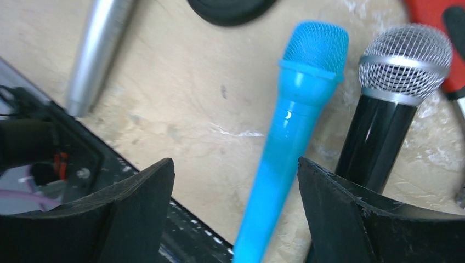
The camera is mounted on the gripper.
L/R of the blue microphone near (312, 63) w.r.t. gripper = right
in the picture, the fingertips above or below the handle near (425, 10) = below
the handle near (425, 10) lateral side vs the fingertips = right
